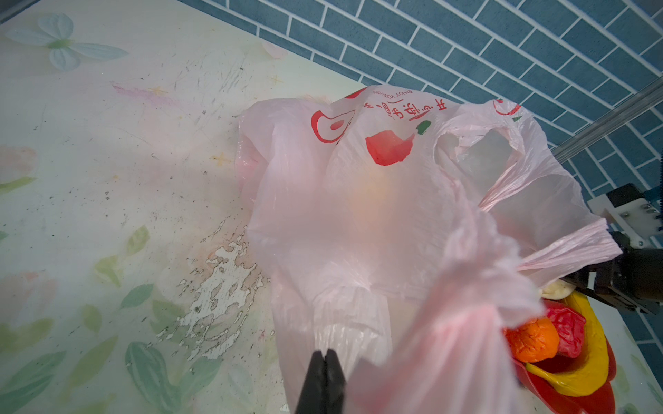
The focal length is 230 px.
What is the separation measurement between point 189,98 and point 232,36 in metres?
0.21

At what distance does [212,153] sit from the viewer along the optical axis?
1.034 feet

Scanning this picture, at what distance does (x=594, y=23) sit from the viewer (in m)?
0.49

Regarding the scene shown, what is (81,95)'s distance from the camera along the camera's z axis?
287 mm

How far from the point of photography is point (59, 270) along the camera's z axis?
0.665ft

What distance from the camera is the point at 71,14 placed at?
1.123 ft

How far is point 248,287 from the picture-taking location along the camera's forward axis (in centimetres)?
25.1

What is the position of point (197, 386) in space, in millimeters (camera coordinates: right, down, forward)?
(-109, 132, 199)

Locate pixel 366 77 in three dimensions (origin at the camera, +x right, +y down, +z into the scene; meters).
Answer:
(0.106, -0.341, 0.583)

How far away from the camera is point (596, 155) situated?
679mm

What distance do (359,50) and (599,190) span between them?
30.00 inches

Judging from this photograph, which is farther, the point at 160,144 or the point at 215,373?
the point at 160,144

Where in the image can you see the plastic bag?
[358, 215]

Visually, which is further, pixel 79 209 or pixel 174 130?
pixel 174 130

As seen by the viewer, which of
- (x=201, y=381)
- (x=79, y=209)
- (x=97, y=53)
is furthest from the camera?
(x=97, y=53)

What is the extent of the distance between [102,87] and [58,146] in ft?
0.33

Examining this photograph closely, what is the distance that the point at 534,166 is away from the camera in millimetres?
212

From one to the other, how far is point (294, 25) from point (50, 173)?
491 millimetres
